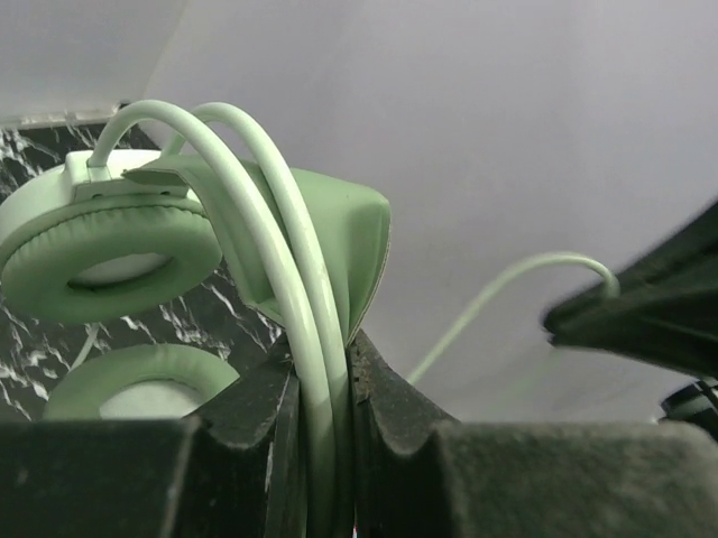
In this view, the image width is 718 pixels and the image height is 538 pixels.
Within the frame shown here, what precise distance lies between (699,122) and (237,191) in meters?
0.65

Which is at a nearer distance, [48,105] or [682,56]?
[682,56]

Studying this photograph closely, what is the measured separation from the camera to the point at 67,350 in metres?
0.47

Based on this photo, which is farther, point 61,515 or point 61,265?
point 61,265

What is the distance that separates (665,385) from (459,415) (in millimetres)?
302

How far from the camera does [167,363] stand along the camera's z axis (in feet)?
0.78

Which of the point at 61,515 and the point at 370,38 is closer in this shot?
the point at 61,515

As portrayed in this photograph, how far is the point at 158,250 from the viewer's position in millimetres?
195

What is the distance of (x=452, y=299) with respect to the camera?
2.469ft

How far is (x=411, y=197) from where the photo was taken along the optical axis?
0.72 metres

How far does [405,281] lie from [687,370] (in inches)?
21.52

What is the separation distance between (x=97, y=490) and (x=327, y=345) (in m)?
0.07

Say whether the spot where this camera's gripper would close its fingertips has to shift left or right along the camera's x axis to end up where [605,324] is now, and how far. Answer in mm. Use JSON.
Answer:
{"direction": "right", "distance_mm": 120}

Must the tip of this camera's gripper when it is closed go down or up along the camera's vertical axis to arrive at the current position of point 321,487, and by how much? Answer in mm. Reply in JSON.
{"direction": "down", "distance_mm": 25}

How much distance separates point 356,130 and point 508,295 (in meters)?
0.33

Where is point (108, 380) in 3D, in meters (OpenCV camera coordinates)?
(-0.119, 0.053, 0.223)

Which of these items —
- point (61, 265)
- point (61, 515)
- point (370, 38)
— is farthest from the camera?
point (370, 38)

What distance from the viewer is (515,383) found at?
2.507ft

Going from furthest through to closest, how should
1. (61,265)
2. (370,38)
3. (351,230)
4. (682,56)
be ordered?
(370,38)
(682,56)
(61,265)
(351,230)

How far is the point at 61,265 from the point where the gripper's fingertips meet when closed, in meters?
0.11

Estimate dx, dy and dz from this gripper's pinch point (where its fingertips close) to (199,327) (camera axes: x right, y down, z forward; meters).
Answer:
(-0.194, 0.056, 0.458)

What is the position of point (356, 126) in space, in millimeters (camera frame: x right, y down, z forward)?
(-5, -212, 721)

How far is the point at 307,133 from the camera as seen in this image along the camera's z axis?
749mm

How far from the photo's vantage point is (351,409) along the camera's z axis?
0.10 metres

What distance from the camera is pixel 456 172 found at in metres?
0.69

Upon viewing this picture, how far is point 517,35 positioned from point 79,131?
24.79 inches

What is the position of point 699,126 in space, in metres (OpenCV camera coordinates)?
(0.396, -0.167, 0.579)
